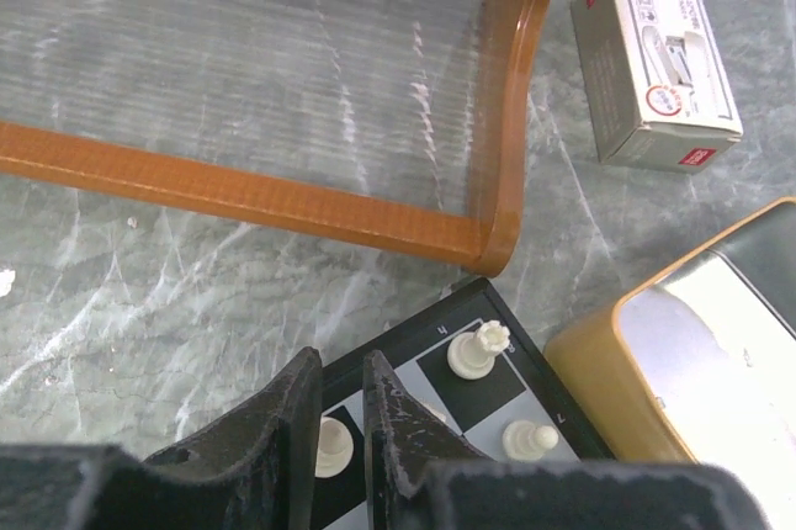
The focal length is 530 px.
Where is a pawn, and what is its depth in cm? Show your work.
Location: (333, 445)
Edge pixels: (332, 476), (338, 420)
Span in the image = sqrt((338 - 332)**2 + (476 - 420)**2) = 56 px
Actual span ~ 1.9 cm
Depth = focal length * actual span / span in the image = 530 * 1.9 / 56 = 18.0 cm
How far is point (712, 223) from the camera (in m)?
0.267
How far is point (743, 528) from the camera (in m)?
0.032
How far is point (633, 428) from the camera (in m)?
0.185
